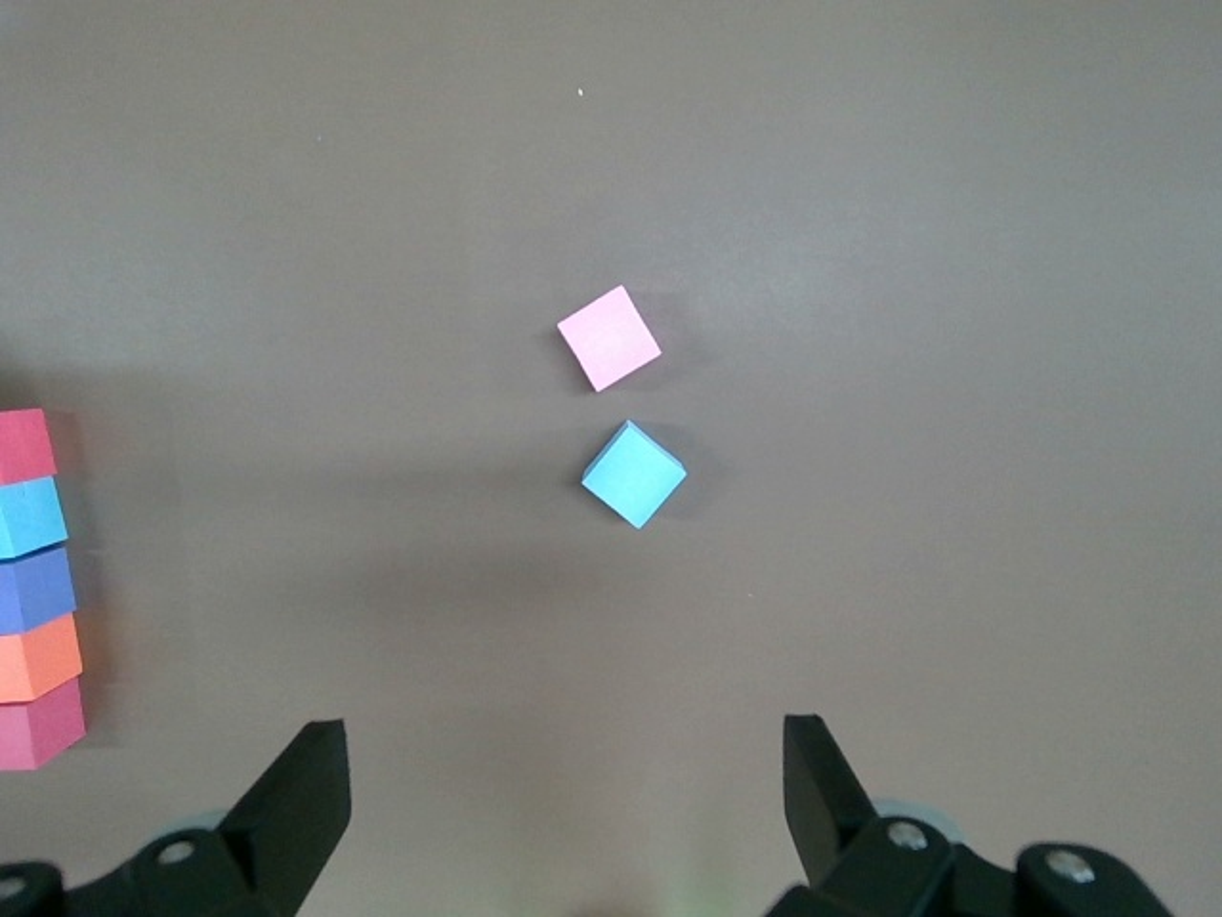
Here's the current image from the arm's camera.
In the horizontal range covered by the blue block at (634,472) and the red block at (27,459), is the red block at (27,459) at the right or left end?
Left
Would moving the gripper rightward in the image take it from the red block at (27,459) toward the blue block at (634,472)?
Yes
